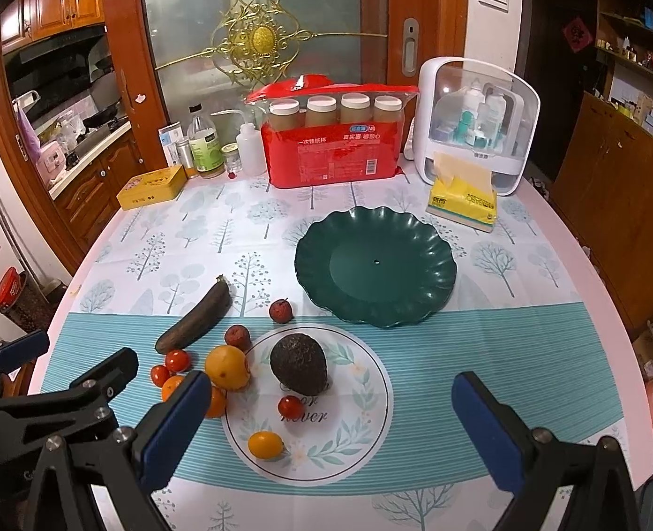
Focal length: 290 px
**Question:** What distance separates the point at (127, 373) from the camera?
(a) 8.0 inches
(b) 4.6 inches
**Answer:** b

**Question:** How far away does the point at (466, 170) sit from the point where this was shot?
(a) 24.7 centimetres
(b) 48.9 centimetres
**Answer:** b

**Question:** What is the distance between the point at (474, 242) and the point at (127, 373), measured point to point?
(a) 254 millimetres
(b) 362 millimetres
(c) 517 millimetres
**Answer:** c

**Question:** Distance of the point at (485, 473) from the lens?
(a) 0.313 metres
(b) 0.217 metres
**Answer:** b

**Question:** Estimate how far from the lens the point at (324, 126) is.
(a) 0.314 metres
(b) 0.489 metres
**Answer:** b

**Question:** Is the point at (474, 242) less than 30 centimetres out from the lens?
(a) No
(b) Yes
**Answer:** a

